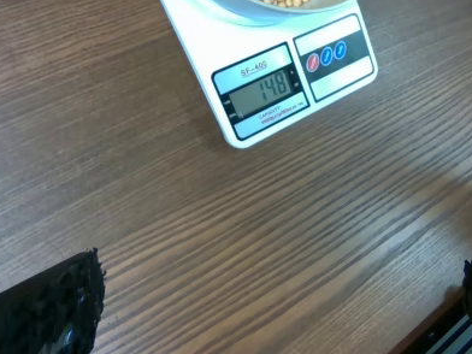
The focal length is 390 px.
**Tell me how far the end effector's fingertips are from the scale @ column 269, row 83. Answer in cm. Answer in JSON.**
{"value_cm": 22}

